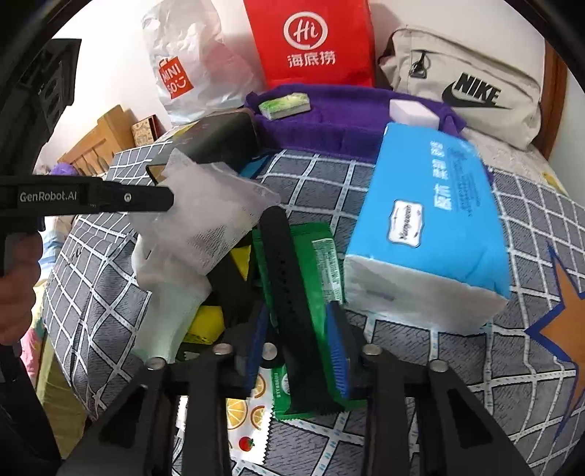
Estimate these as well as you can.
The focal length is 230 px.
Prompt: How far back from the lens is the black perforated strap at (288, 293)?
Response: The black perforated strap at (288, 293) has a depth from the camera of 5.0 inches.

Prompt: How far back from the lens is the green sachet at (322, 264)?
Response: The green sachet at (322, 264) has a depth from the camera of 5.4 inches.

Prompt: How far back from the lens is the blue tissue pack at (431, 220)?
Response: The blue tissue pack at (431, 220) has a depth from the camera of 3.7 inches.

